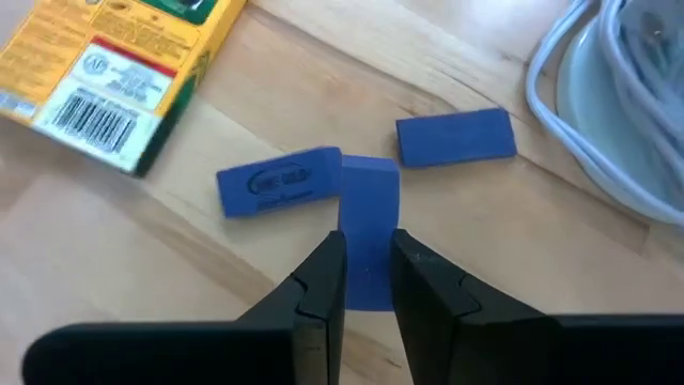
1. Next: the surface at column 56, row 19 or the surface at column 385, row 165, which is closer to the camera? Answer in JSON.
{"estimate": "surface at column 385, row 165"}
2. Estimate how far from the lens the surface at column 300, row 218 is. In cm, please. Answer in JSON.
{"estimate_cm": 14.1}
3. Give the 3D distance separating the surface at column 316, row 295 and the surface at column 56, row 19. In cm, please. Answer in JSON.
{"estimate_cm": 16.4}
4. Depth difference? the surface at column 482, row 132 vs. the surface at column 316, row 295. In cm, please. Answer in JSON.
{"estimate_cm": 7.9}
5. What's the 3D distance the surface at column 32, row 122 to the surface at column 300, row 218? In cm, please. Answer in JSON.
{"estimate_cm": 11.1}
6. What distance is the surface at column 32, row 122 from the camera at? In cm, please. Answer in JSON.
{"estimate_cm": 13.4}
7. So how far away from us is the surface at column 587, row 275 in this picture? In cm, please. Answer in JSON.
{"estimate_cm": 14.2}
